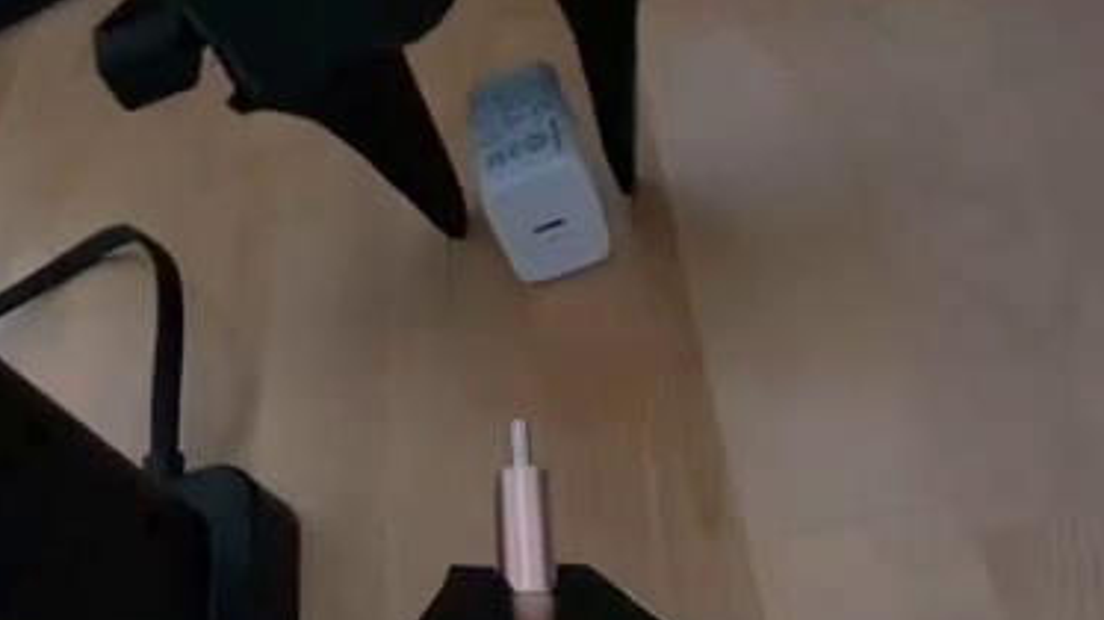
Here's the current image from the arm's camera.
- How broad is the white power adapter (cm)? Digits only.
= 2.7
- What's the span of the white power adapter along its longest direction (cm)? Digits only.
= 5.7
